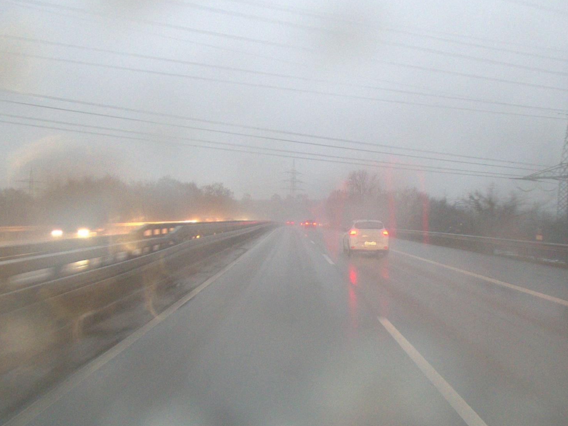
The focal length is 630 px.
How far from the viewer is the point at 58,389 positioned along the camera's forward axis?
5.63 meters

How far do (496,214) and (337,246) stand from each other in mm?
16017

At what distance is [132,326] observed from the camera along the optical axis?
895cm

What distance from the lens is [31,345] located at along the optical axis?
7.16m

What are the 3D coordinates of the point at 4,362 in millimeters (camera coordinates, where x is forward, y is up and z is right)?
(6411, -1433, -2807)

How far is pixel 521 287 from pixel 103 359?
10.4 m

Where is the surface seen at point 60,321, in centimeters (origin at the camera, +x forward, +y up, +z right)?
(840, -137, -295)

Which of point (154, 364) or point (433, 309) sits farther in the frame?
point (433, 309)

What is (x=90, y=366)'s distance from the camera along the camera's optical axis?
6428 millimetres

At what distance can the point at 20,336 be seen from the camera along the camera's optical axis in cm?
718

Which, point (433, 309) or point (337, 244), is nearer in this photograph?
point (433, 309)

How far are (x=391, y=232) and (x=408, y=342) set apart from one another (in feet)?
57.3

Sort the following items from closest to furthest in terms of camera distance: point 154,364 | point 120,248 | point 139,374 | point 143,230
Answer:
point 139,374
point 154,364
point 120,248
point 143,230

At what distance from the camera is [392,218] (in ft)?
82.2

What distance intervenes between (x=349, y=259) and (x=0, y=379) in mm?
19929

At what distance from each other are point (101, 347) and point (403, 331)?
13.3 ft

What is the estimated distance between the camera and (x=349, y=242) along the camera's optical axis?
985 inches

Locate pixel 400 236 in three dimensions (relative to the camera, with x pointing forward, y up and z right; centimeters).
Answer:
(2518, -91, 472)

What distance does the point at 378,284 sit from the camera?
24963 mm

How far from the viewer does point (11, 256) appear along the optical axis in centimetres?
993

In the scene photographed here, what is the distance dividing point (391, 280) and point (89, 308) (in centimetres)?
1684

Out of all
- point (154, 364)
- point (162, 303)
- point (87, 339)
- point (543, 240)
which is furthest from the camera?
point (543, 240)

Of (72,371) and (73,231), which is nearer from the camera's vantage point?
(72,371)
